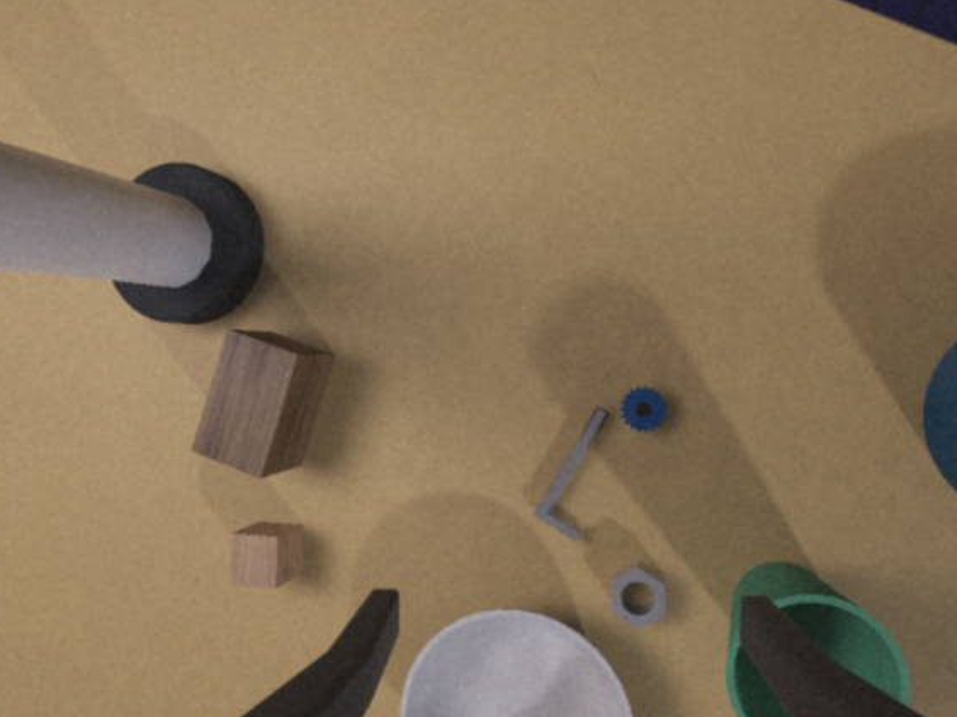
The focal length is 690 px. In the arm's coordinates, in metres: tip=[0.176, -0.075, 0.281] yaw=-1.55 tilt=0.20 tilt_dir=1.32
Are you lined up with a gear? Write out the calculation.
Gear: at (643, 398)
Spot straight below the gripper: (624, 456)
Error right in the picture ≈ 0.010 m
Error up in the picture ≈ 0.030 m
Picture right, in the arm's axes = (cos(yaw), sin(yaw)) = (cos(-1.55), sin(-1.55)) = (0.021, -1.000)
Picture up, in the arm's axes = (-sin(yaw), cos(yaw)) = (1.000, 0.021)
Move = error right × picture right + error up × picture up = 0.010 × (0.021, -1.000) + 0.030 × (1.000, 0.021) = (0.030, -0.009) m
Goal = tip + move = (0.176, -0.075) + (0.030, -0.009) = (0.206, -0.084) m
Length of the move = √(0.030² + (-0.009)²) = 0.031 m
Lined up (within 0.02 m)? 0.031 ≥ 0.02, so no
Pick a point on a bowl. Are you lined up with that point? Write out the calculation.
Bowl: at (514, 692)
Spot straight below the gripper: (624, 456)
Error right in the picture ≈ -0.054 m
Error up in the picture ≈ -0.125 m
Picture right, in the arm's axes = (cos(yaw), sin(yaw)) = (cos(-1.55), sin(-1.55)) = (0.021, -1.000)
Picture up, in the arm's axes = (-sin(yaw), cos(yaw)) = (1.000, 0.021)
Move = error right × picture right + error up × picture up = -0.054 × (0.021, -1.000) + (-0.125) × (1.000, 0.021) = (-0.126, 0.051) m
Goal = tip + move = (0.176, -0.075) + (-0.126, 0.051) = (0.050, -0.024) m
Length of the move = √((-0.126)² + 0.051²) = 0.136 m
Lined up (within 0.02 m)? 0.136 ≥ 0.02, so no
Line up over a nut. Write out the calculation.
Nut: at (631, 610)
Spot straight below the gripper: (624, 456)
Error right in the picture ≈ 0.005 m
Error up in the picture ≈ -0.075 m
Picture right, in the arm's axes = (cos(yaw), sin(yaw)) = (cos(-1.55), sin(-1.55)) = (0.021, -1.000)
Picture up, in the arm's axes = (-sin(yaw), cos(yaw)) = (1.000, 0.021)
Move = error right × picture right + error up × picture up = 0.005 × (0.021, -1.000) + (-0.075) × (1.000, 0.021) = (-0.075, -0.007) m
Goal = tip + move = (0.176, -0.075) + (-0.075, -0.007) = (0.101, -0.082) m
Length of the move = √((-0.075)² + (-0.007)²) = 0.075 m
Already lined up (within 0.02 m)? 0.075 ≥ 0.02, so no
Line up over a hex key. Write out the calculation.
Hex key: at (566, 476)
Spot straight below the gripper: (624, 456)
Error right in the picture ≈ -0.028 m
Error up in the picture ≈ -0.011 m
Picture right, in the arm's axes = (cos(yaw), sin(yaw)) = (cos(-1.55), sin(-1.55)) = (0.021, -1.000)
Picture up, in the arm's axes = (-sin(yaw), cos(yaw)) = (1.000, 0.021)
Move = error right × picture right + error up × picture up = -0.028 × (0.021, -1.000) + (-0.011) × (1.000, 0.021) = (-0.012, 0.028) m
Goal = tip + move = (0.176, -0.075) + (-0.012, 0.028) = (0.164, -0.047) m
Length of the move = √((-0.012)² + 0.028²) = 0.030 m
Already lined up (within 0.02 m)? 0.030 ≥ 0.02, so no
